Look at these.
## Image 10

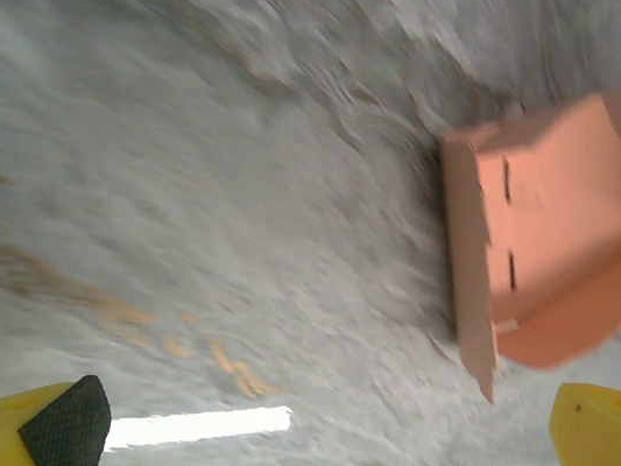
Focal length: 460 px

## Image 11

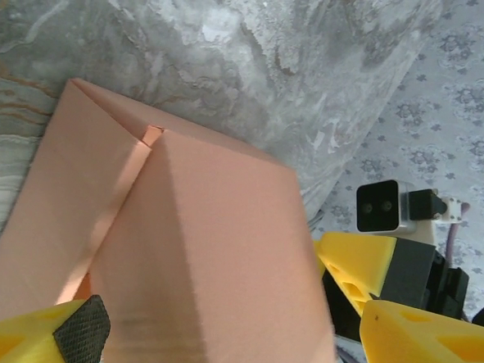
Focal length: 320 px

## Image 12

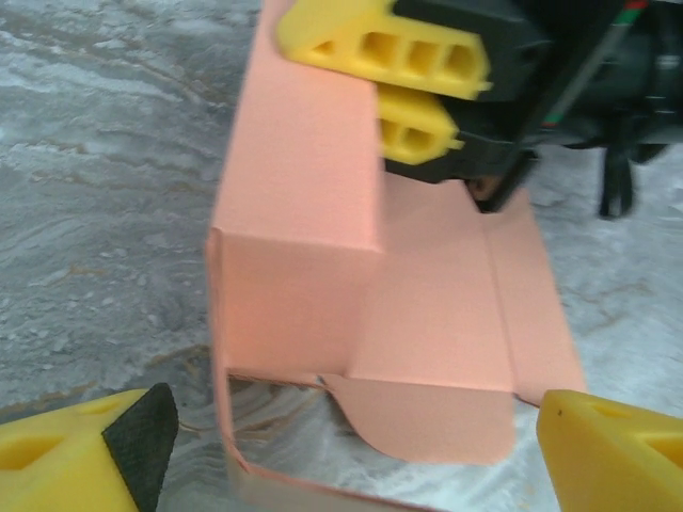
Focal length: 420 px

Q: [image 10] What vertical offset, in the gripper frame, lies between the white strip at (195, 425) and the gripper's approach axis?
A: Down: 4.2 centimeters.
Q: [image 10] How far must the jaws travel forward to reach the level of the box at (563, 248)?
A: ~16.2 centimeters.
